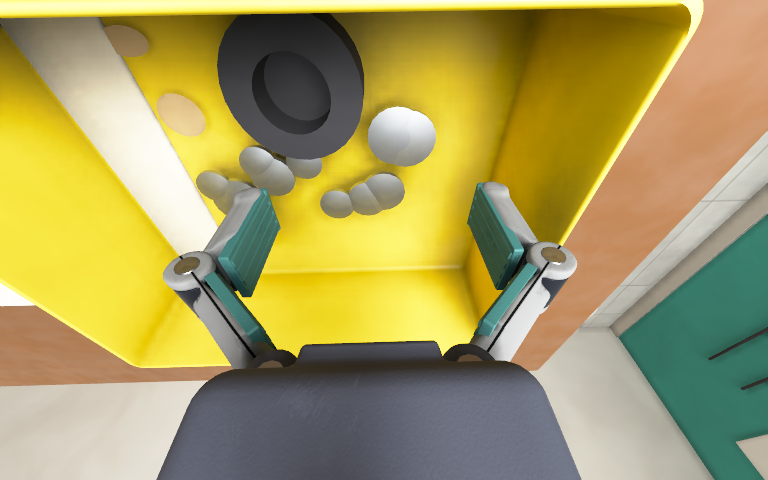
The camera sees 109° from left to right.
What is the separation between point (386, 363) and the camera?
58 millimetres

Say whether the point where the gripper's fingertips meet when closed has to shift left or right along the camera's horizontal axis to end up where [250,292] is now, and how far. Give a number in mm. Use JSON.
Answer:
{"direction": "left", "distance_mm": 48}

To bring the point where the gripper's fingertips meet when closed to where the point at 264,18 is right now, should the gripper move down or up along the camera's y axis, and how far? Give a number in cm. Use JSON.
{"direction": "up", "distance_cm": 7.1}

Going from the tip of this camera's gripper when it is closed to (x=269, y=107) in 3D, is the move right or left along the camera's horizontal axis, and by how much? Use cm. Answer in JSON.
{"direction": "left", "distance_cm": 5.4}

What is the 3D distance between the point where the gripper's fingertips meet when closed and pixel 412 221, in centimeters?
9.0

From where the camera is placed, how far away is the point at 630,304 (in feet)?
5.647

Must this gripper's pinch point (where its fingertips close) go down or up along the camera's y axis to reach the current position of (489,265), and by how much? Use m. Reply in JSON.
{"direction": "down", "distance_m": 0.028}

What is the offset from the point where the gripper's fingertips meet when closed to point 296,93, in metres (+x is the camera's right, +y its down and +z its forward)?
(-0.041, -0.060, 0.010)

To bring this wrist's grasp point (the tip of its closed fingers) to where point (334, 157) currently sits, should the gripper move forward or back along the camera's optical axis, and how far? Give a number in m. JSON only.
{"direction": "forward", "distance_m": 0.046}

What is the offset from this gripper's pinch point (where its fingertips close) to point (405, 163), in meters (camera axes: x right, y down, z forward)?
(0.018, -0.029, 0.031)

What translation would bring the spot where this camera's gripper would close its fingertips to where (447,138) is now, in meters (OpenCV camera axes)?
(0.046, -0.047, 0.039)

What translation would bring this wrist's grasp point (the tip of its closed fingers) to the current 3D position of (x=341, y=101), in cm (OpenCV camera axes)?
(-1.5, -4.9, -0.4)

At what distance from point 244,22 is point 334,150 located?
0.062 meters

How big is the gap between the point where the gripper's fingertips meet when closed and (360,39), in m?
0.084

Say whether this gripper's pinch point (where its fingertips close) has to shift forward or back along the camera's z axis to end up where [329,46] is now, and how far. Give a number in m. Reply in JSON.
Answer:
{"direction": "back", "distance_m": 0.019}

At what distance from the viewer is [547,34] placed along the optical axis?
0.124 metres

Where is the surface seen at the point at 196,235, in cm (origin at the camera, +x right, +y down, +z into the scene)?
(-15.2, -0.4, 22.3)

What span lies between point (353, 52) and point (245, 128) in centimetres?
6.5

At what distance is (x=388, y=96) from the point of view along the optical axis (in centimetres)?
15.6

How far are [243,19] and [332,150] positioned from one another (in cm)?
6.3
